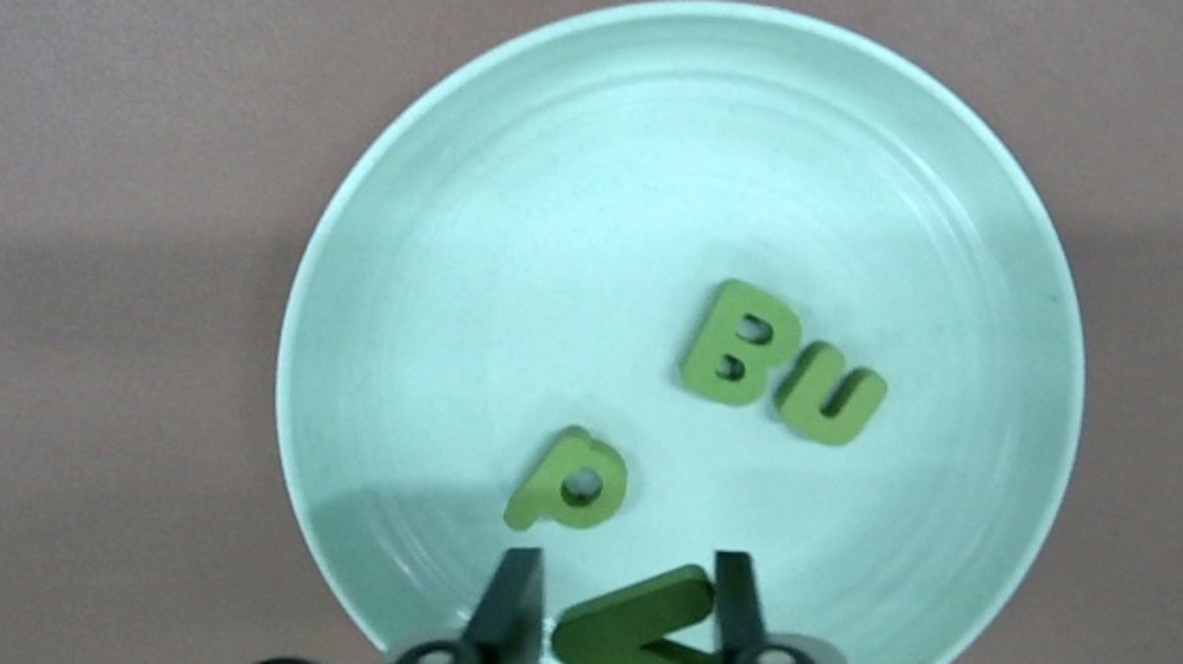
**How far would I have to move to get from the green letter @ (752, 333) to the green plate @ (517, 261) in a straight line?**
around 6.3 cm

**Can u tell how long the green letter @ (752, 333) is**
around 3.0 cm

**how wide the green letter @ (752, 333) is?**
around 2.1 cm

